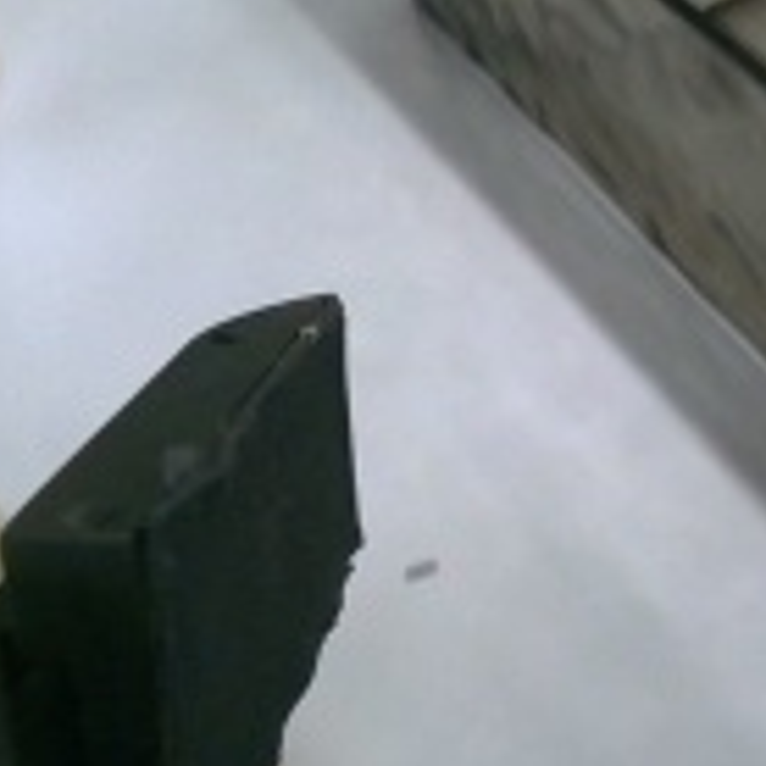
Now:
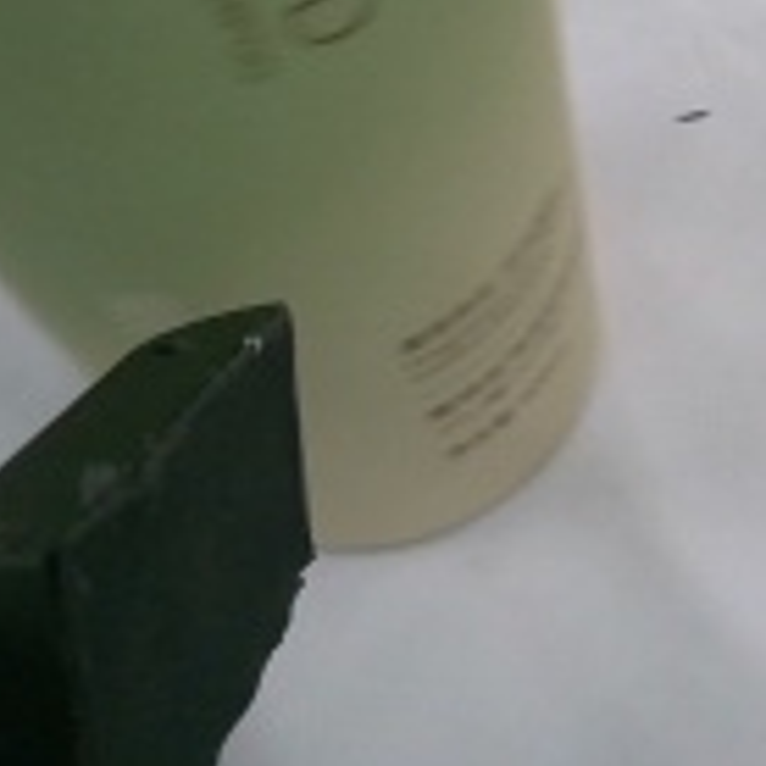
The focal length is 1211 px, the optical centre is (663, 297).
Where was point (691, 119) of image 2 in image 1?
[420, 574]
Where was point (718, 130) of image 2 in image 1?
[449, 588]
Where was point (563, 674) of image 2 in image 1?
out of view
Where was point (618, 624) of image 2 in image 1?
out of view
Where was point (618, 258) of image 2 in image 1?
out of view
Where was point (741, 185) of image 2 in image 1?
[470, 663]
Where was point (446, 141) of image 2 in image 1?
out of view
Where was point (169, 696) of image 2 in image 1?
on the gripper
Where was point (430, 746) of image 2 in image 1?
out of view
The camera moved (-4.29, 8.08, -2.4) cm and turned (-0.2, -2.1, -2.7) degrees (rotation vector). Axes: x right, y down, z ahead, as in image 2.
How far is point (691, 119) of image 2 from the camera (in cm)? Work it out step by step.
Same point in image 1: (420, 574)
Lens distortion: small
Corrected for the turn = (420, 574) rotated by (0.2, 2.1, 2.7) degrees = (453, 557)
Disparity in y = 557 − 119 = 438 px
Pixels from centre = 557 − 297 = 260 px
Depth = (focal length × move down − pixels from centre × move ahead) / disparity = (1211 × 8.08 − 260 × (-2.4)) / 438 = (9784.88 − (-624)) / 438 = 10408.88 / 438 = 23.8 cm
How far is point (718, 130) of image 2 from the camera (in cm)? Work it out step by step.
Same point in image 1: (449, 588)
Lens distortion: small
Corrected for the turn = (449, 588) rotated by (0.2, 2.1, 2.7) degrees = (481, 573)
Disparity in y = 573 − 130 = 443 px
Pixels from centre = 573 − 297 = 276 px
Depth = (focal length × move down − pixels from centre × move ahead) / disparity = (1211 × 8.08 − 276 × (-2.4)) / 443 = (9784.88 − (-662.4)) / 443 = 10447.28 / 443 = 23.6 cm
